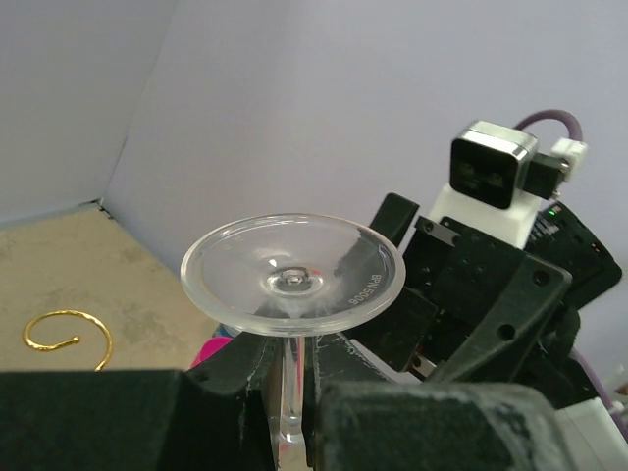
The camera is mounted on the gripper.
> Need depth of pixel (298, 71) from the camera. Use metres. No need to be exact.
roughly 0.67 metres
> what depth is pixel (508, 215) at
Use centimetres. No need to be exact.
roughly 21 centimetres
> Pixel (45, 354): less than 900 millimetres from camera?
yes
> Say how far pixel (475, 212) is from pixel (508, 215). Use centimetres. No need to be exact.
roughly 2 centimetres
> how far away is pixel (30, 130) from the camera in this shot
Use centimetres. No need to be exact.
roughly 63 centimetres
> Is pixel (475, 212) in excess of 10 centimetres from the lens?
yes
